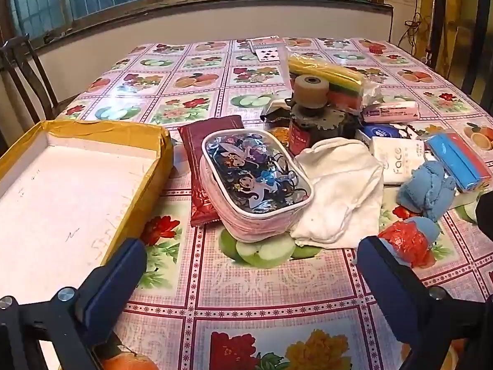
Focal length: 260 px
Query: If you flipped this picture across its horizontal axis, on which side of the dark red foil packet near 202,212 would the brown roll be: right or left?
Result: right
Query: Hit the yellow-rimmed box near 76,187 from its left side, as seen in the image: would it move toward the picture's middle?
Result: yes
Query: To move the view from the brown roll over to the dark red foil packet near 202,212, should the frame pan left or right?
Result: left
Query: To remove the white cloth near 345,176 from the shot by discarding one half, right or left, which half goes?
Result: right
